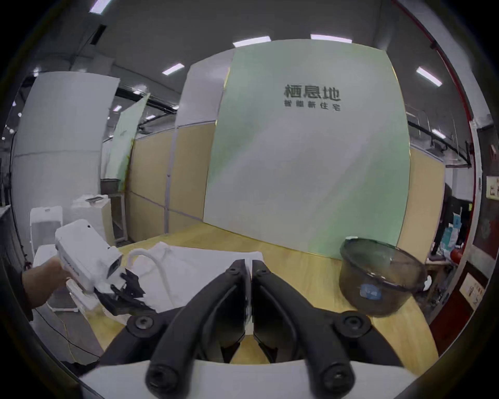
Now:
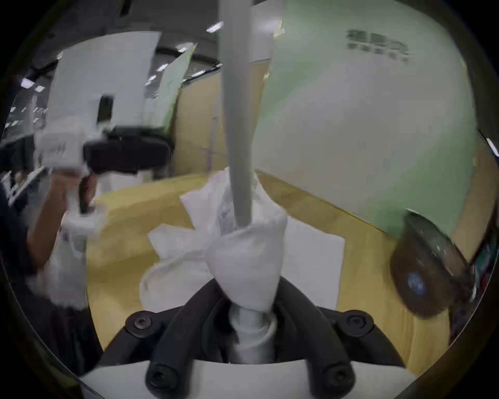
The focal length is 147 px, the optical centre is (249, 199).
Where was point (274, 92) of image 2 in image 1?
[221, 152]
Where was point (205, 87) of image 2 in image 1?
[159, 142]
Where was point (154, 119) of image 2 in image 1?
[109, 170]
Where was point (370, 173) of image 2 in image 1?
[309, 214]
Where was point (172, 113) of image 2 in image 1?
[127, 166]
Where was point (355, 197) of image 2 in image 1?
[300, 235]
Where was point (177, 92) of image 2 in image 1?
[131, 144]
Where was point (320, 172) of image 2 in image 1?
[267, 221]
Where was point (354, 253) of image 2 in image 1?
[306, 283]
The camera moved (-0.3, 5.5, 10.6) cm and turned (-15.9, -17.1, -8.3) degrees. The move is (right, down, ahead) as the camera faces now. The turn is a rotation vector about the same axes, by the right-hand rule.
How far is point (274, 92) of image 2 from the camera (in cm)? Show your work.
In image 1: (221, 152)
Lens distortion: too large to triangulate
Depth ≈ 62.9 cm
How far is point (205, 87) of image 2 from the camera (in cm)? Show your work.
In image 1: (159, 142)
Lens distortion: too large to triangulate
Depth ≈ 101.9 cm
